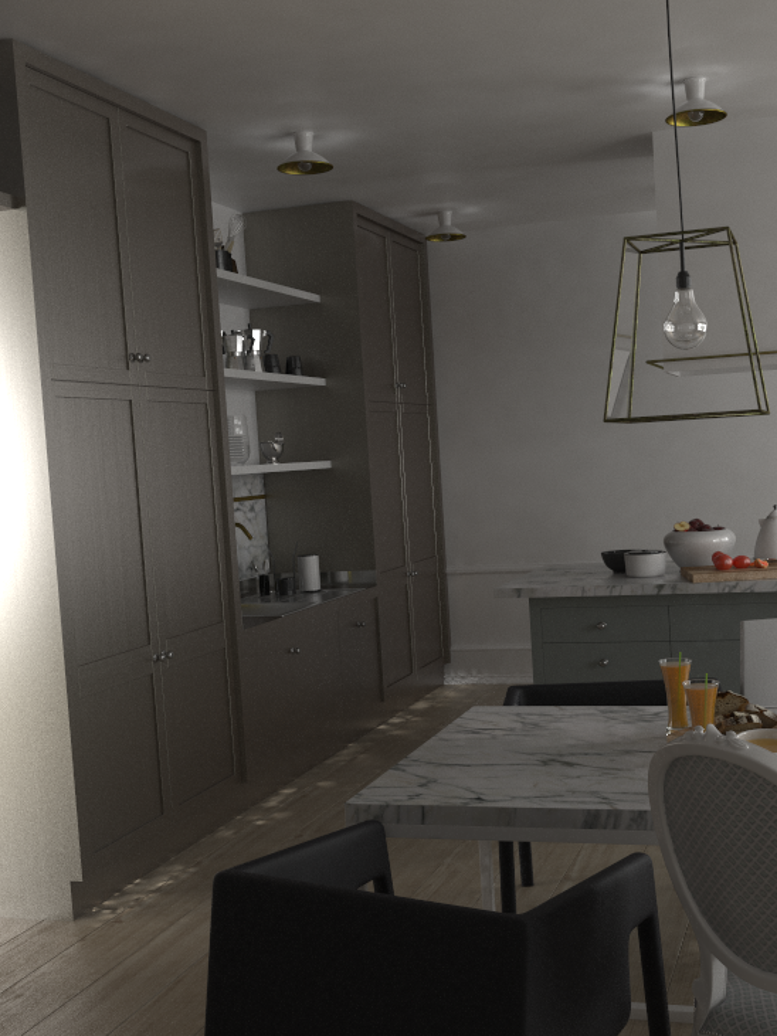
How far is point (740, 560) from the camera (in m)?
4.487
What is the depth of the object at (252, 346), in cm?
519.6
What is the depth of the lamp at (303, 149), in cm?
441.7
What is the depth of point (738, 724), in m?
2.528
